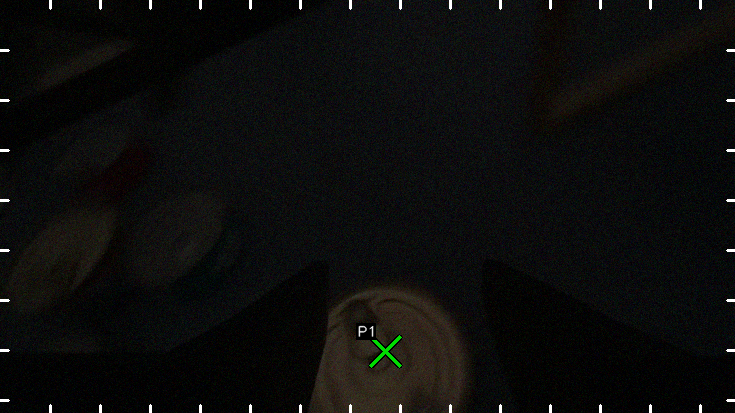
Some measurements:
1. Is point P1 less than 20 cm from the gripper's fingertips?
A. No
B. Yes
B. Yes
